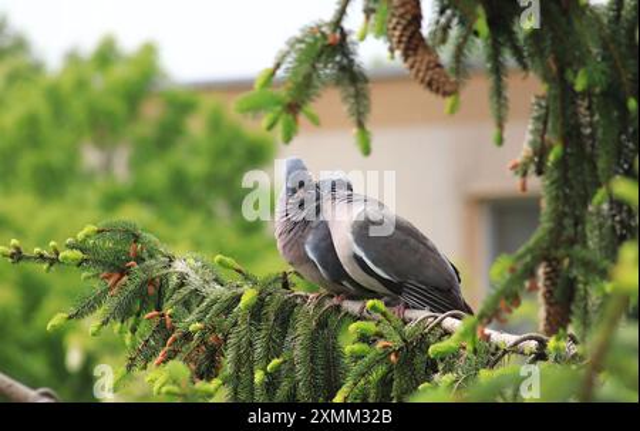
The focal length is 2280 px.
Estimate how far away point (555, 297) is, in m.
5.92
